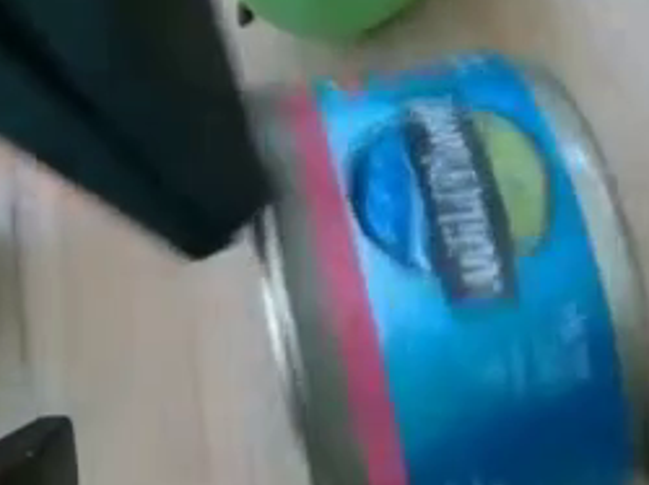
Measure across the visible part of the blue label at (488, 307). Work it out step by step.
Actual size: about 2.8 cm
Edge pixels: (379, 332), (600, 283)
Size in the image = sqrt((600 - 379)^2 + (332 - 283)^2) = 226 px
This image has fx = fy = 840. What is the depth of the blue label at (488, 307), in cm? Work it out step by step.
Distance = focal length * actual size / size in the image = 840 * 2.8 / 226 = 10.4 cm
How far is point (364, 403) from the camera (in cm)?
10.1
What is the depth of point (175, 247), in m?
0.096
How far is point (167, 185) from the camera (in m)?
0.091
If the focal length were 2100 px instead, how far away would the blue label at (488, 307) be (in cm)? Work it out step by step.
Distance = focal length * actual size / size in the image = 2100 * 2.8 / 226 = 26.0 cm
